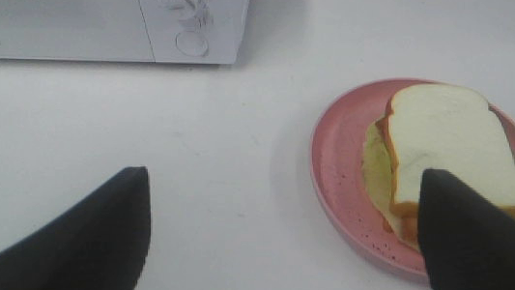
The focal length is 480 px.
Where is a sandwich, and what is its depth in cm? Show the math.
Pixel: (436, 126)
Edge pixels: (363, 176), (510, 150)
Apparent size = sqrt((510 - 363)^2 + (176 - 150)^2) = 149 px
Real size ≈ 12.7 cm
Distance from the camera = focal length * real size / apparent size = 480 * 12.7 / 149 = 40.9 cm
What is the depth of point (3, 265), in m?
0.076
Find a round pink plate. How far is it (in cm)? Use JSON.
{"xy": [341, 126], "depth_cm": 48.8}
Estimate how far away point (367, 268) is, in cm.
39.9
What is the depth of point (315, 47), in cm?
59.4
